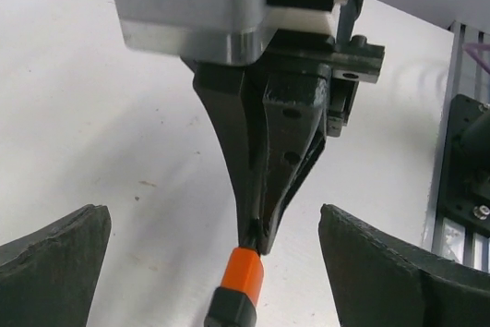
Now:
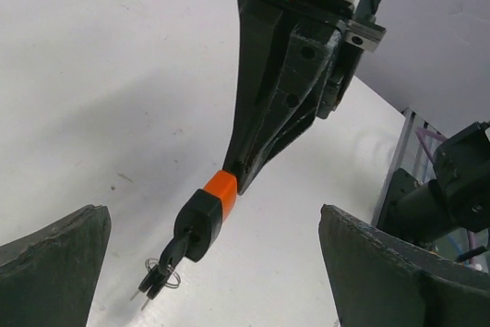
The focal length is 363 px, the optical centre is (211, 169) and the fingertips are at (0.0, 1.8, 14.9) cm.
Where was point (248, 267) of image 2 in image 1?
[300, 249]
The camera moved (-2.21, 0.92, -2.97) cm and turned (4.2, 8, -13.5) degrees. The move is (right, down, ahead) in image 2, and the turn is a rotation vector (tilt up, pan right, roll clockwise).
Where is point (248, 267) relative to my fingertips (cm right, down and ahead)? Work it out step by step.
Same point in image 1: (300, 249)
Lens distortion: small
Corrected for the turn = (300, 249) rotated by (-4.2, -8, 13.5) degrees = (225, 288)
Parallax in x = 225 - 248 = -23 px
Pixels from centre = 225 - 211 = 14 px
Depth = (focal length * move right - pixels from centre * move ahead) / parallax = (363 * (-2.21) - 14 * (-2.97)) / (-23) = (-802.23 - (-41.58)) / (-23) = -760.65 / (-23) = 33.1 cm
Right of the camera = (x - centre x) * depth / focal length = (248 - 211) * 33.1 / 363 = 3.4 cm
Down from the camera = (y - centre y) * depth / focal length = (267 - 169) * 33.1 / 363 = 8.9 cm
Offset = (right, down, depth) - fingertips = (3.4, 8.9, 33.1) - (0.0, 1.8, 14.9) = (3.4, 7.1, 18.2) cm
If I closed now, would that point be between the fingertips? no
